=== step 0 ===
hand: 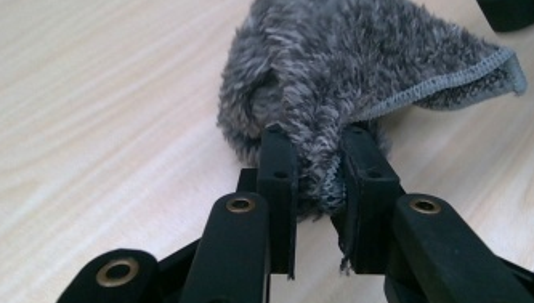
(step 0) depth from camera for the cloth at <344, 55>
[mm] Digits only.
105

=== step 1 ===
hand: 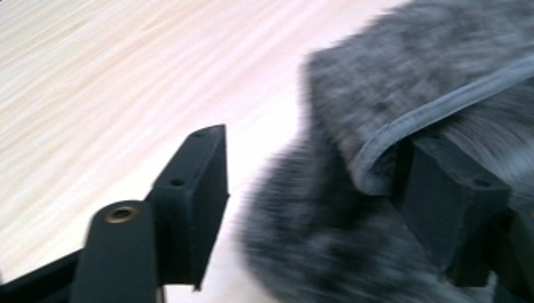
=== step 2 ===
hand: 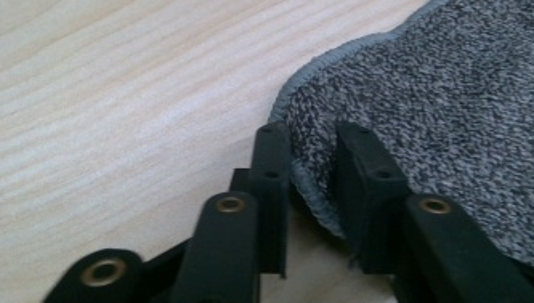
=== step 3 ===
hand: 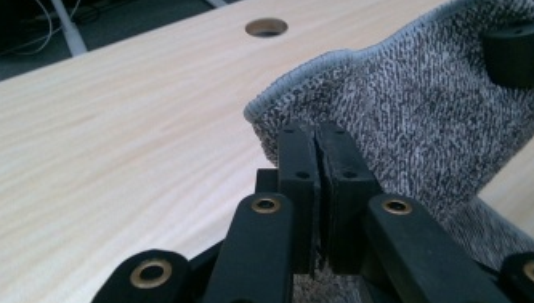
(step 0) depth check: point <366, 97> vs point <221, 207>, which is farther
point <366, 97>

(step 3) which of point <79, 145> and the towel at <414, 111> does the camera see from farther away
point <79, 145>

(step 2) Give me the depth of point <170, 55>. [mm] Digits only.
130

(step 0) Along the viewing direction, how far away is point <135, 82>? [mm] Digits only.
217

